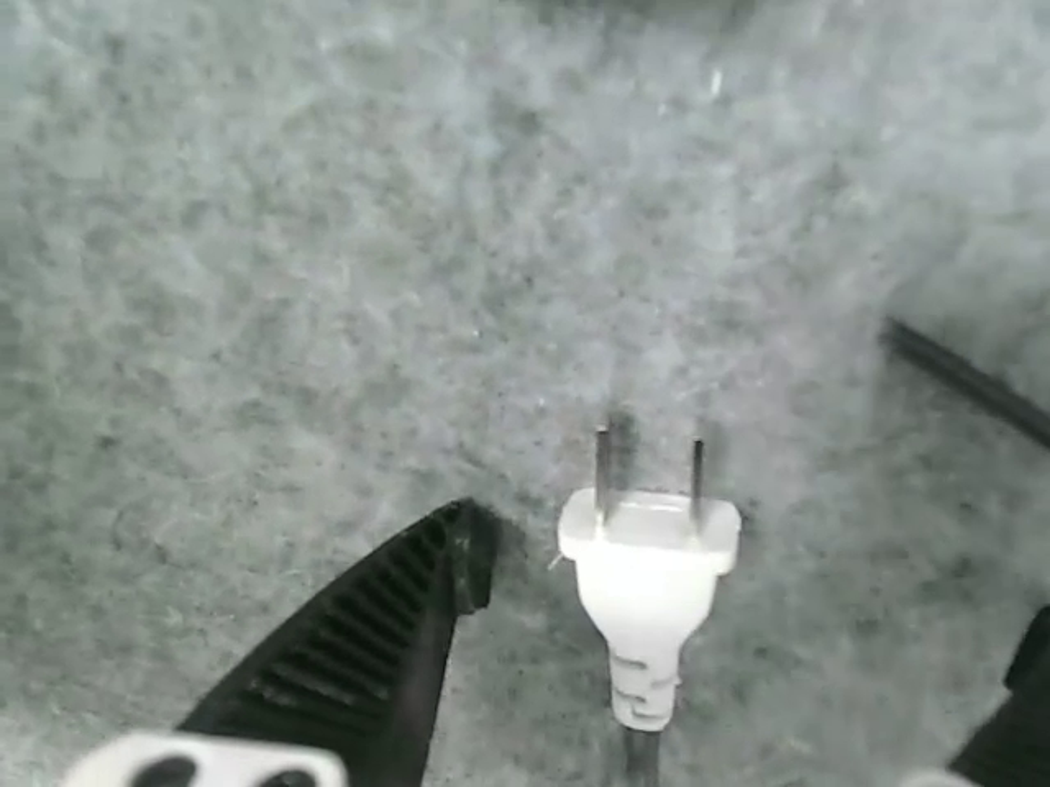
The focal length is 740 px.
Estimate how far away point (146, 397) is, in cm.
12.5
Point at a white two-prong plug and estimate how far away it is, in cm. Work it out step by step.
Position in the image: (650, 553)
Opposite edges: (559, 541), (710, 603)
Apparent span = √((710 − 559)² + (603 − 541)²) = 163 px
True span ≈ 2.6 cm
Distance = focal length × true span / apparent span = 740 × 2.6 / 163 = 11.8 cm
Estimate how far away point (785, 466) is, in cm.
11.3
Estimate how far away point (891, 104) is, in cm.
9.0
